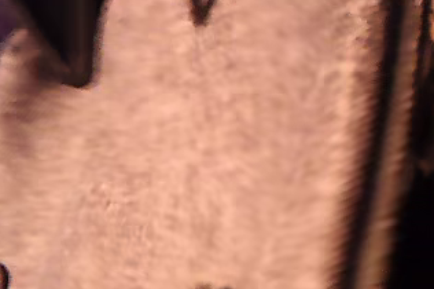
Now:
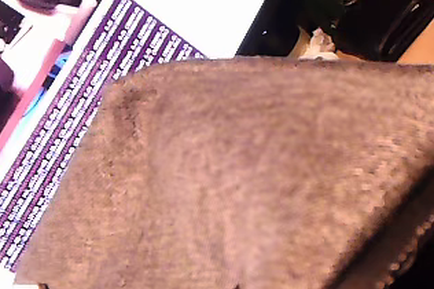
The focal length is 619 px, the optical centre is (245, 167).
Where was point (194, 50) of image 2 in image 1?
out of view
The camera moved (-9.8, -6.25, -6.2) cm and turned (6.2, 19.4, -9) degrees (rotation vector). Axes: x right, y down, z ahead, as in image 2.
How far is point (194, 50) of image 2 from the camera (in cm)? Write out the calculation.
Match in image 1: out of view, so can't triangulate
Depth by eye ~ 63.7 cm
